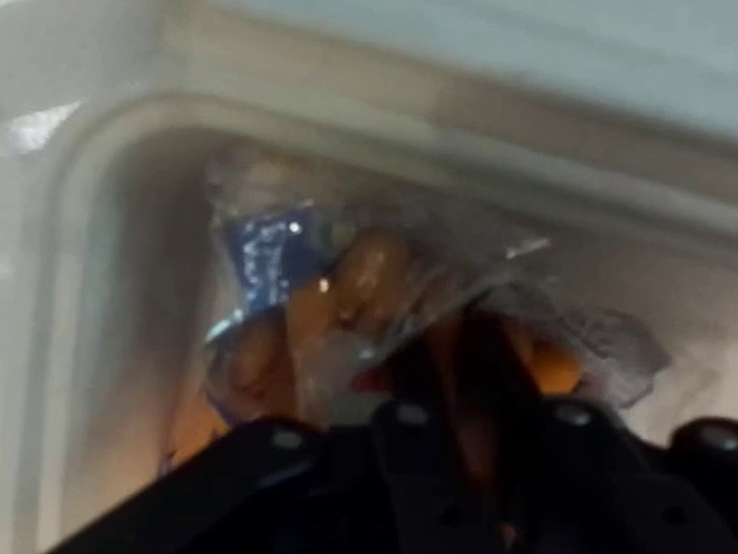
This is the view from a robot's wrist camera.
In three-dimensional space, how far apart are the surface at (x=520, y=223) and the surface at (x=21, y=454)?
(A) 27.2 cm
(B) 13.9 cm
B
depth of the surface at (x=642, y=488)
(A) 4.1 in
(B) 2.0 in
A
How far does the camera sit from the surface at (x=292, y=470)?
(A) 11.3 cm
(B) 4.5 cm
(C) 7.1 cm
A
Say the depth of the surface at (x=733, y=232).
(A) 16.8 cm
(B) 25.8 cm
A
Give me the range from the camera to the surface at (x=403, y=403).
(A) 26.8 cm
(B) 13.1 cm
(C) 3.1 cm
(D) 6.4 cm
B
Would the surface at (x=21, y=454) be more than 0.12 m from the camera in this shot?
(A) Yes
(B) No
A
